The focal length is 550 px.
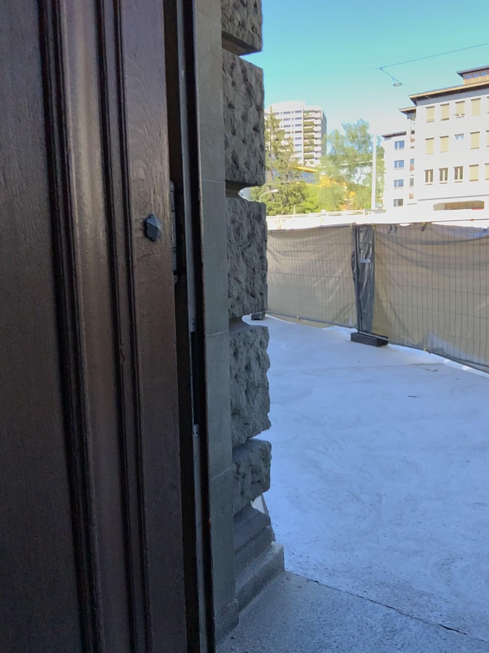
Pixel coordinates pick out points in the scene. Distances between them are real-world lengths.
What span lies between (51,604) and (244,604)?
128 centimetres

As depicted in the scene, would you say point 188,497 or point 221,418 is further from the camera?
point 221,418

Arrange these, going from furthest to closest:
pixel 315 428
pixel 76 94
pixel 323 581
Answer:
pixel 315 428 > pixel 323 581 > pixel 76 94

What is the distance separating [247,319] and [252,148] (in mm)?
646

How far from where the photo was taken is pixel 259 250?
7.21 feet

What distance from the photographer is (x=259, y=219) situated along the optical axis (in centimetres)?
220

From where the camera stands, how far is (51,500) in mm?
1079

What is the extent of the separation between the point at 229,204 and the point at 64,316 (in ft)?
3.64

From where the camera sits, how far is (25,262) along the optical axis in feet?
3.28

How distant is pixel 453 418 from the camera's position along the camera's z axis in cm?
489

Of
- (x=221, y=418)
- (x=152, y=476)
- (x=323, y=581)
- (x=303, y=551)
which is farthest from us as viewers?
(x=303, y=551)

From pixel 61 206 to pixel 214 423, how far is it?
3.30ft

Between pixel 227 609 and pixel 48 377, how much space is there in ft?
4.53

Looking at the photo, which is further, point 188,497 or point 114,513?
point 188,497

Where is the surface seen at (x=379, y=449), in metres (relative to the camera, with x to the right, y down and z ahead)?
(1.01, 0.93, 4.12)

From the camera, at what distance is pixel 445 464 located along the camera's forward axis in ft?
12.4

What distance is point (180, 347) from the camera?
1.42 metres

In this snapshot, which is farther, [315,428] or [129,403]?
[315,428]

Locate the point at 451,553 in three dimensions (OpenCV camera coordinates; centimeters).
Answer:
(97, 108, 260)

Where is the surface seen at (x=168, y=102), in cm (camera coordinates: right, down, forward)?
(-18, -52, 129)

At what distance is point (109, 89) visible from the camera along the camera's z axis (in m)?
1.14

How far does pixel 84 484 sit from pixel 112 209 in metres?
0.58

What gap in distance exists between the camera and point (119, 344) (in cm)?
122
